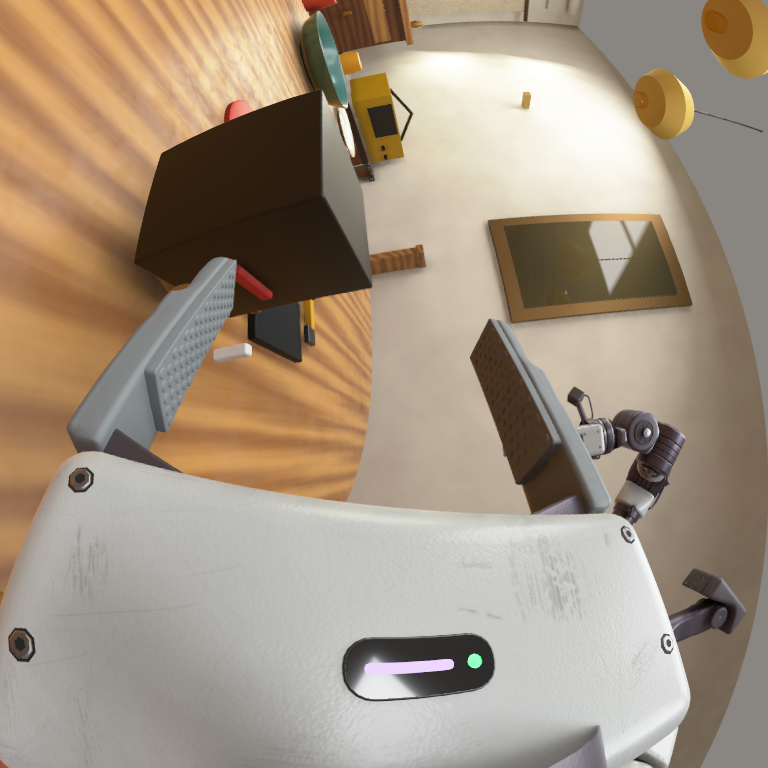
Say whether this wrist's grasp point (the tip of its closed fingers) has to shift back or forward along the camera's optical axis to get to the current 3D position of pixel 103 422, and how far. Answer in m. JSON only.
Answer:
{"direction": "back", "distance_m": 0.087}

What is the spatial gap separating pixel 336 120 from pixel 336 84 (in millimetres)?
177

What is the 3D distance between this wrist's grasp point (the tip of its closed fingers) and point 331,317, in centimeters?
67.8

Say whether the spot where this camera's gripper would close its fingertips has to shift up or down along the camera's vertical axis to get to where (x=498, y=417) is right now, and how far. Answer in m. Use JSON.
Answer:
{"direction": "down", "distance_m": 0.042}

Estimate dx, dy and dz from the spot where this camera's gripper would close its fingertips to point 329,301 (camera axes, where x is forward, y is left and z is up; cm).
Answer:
(65.6, 11.5, 15.7)

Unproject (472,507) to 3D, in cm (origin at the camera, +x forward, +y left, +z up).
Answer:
(174.2, -45.3, -63.3)

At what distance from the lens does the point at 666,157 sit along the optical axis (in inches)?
70.13

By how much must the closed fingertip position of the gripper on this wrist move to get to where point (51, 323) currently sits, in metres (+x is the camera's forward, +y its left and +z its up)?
(0.012, 0.198, 0.008)

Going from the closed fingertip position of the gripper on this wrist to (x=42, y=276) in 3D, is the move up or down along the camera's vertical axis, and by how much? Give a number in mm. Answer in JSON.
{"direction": "up", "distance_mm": 37}

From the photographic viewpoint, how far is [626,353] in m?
1.699

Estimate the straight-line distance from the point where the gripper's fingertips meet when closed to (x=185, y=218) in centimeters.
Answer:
13.1

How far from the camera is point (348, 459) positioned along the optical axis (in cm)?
78.8

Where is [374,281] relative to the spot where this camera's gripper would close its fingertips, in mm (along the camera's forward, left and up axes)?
(1867, 46, 556)

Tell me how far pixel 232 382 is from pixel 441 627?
0.381 metres

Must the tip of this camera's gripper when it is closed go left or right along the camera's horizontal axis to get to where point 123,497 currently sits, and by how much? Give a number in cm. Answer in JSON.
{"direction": "left", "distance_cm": 2.5}

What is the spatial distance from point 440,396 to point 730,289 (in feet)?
7.198

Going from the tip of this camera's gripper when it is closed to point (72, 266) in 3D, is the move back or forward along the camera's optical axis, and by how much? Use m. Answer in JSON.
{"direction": "forward", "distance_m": 0.027}

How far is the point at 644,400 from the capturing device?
5.394 feet

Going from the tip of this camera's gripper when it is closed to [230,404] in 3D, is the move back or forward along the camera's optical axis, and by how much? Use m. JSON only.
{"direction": "forward", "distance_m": 0.222}

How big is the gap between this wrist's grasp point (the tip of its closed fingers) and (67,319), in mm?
198
